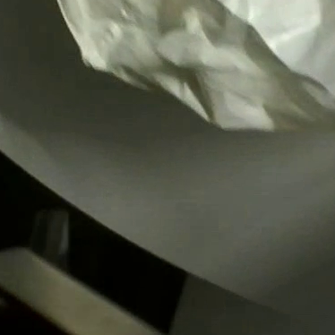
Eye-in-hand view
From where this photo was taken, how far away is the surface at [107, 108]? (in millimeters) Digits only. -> 466
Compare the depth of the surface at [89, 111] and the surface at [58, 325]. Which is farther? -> surface at [89, 111]
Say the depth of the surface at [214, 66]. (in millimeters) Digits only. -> 281
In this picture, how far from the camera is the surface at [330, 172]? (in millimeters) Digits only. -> 444
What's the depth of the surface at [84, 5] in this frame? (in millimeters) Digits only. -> 290
